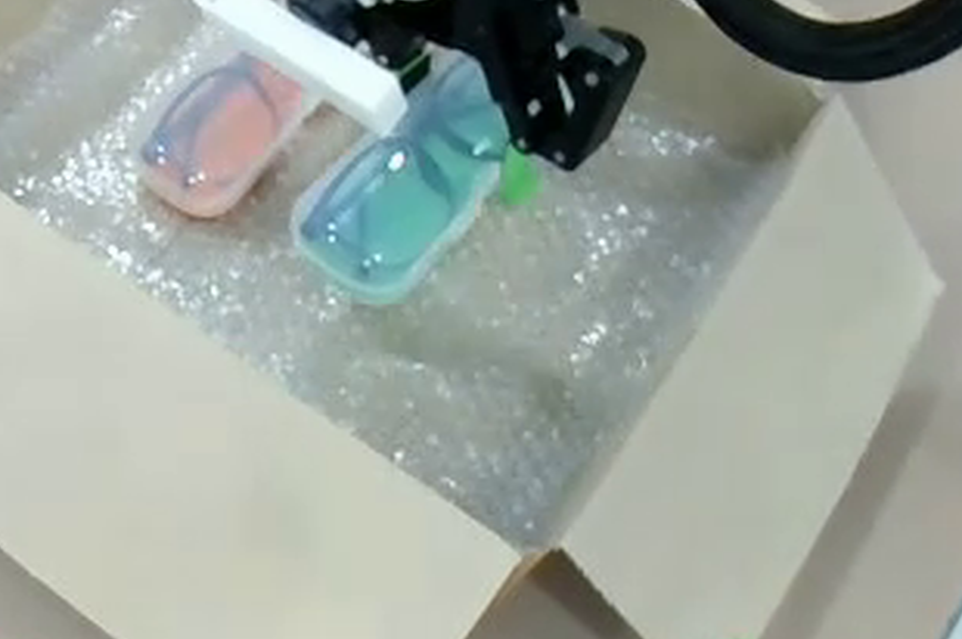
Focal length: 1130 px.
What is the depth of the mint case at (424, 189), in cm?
48.7
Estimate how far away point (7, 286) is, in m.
0.443
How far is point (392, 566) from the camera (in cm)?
40.2
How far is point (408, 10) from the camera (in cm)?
37.2
